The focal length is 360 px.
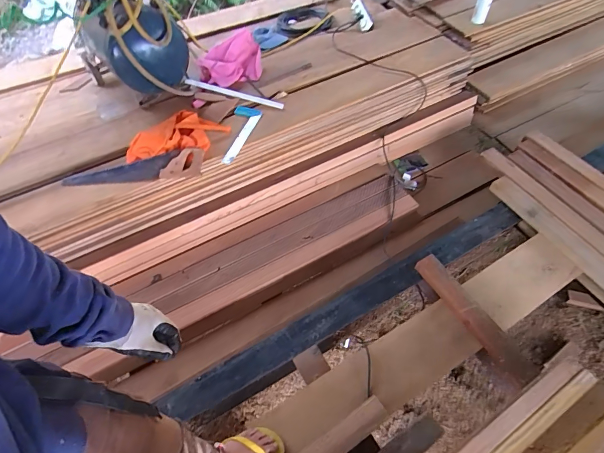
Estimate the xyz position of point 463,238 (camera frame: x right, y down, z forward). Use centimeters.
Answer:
(60.2, 4.5, 135.1)

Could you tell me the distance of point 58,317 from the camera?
0.425 m

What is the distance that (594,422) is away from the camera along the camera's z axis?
0.472 meters

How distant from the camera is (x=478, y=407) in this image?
74.08 inches

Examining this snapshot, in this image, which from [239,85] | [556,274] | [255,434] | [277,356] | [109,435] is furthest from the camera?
[239,85]

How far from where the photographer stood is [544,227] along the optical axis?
137.8 cm

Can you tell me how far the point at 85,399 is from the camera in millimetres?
439

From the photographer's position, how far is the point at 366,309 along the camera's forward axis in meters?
1.270

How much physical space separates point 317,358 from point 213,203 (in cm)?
74.3

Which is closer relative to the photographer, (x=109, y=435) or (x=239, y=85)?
(x=109, y=435)

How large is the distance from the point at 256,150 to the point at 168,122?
0.349 metres

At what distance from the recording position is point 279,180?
1.499 meters

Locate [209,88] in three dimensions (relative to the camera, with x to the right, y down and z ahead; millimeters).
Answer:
(-392, -582, 1533)

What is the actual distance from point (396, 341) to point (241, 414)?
0.965 m

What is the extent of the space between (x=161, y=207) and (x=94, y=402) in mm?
985

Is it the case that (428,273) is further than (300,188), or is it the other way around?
(300,188)

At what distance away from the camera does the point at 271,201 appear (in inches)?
59.28

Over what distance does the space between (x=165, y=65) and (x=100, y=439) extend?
1.329 m

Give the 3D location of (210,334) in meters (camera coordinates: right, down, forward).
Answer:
(-0.342, 0.401, 1.349)

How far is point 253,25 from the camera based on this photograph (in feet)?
6.266

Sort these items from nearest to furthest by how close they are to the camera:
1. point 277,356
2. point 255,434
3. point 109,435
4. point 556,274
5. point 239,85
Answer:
point 109,435 < point 255,434 < point 277,356 < point 556,274 < point 239,85

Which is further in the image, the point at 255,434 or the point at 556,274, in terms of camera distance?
the point at 556,274

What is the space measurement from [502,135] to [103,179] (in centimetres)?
188.1
